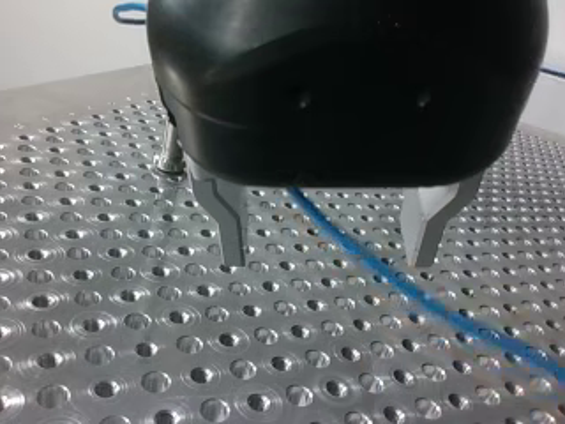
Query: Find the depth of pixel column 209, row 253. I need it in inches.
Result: 9.1 in.
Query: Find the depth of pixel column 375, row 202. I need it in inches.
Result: 12.9 in.
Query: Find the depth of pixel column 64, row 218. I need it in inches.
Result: 9.1 in.
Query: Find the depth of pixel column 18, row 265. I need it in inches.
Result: 7.7 in.
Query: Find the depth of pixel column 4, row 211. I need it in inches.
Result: 8.8 in.
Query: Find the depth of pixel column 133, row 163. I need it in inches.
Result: 11.6 in.
